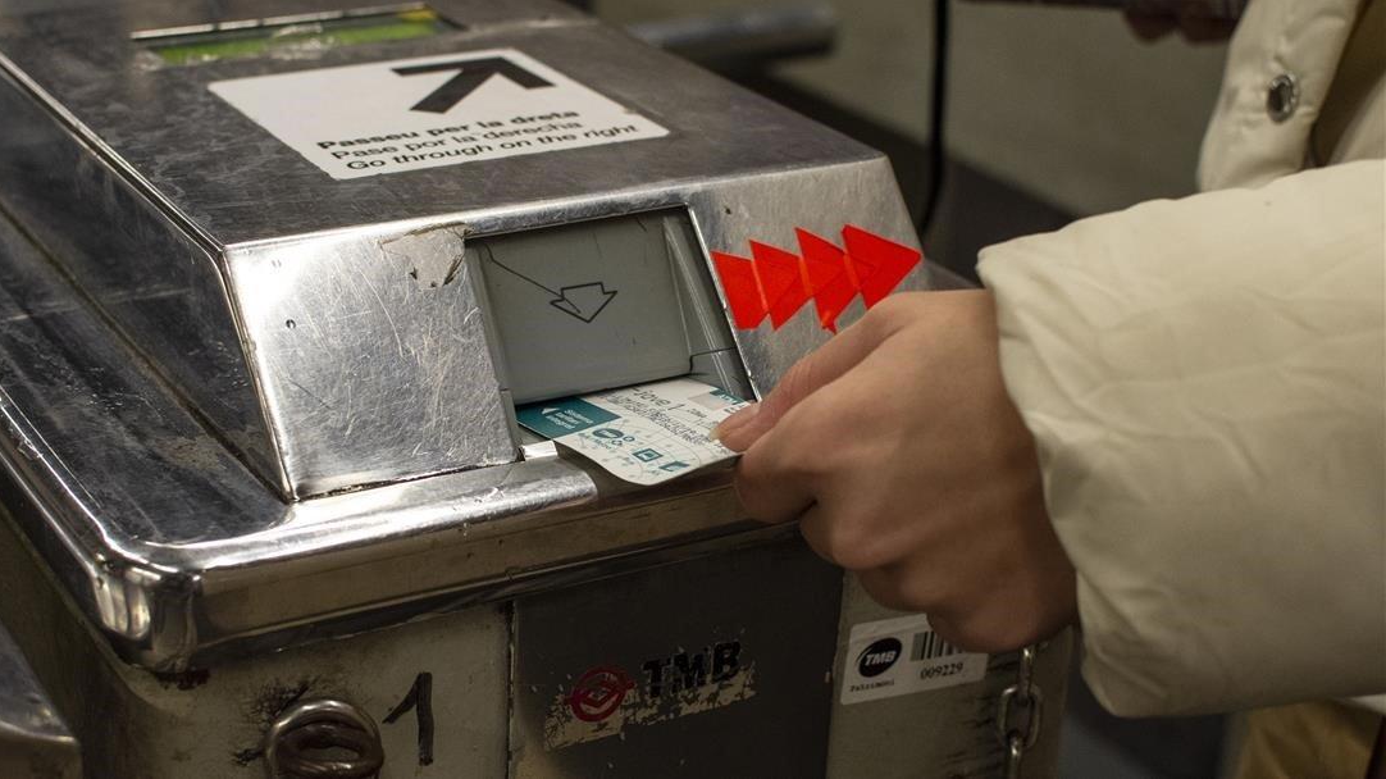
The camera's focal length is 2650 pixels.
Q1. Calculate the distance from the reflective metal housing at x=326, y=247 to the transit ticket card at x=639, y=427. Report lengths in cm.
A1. About 9.7 centimetres.

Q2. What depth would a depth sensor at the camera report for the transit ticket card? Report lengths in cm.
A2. About 71.4 centimetres.

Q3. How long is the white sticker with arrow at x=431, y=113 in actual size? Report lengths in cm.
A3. About 13.8 centimetres.

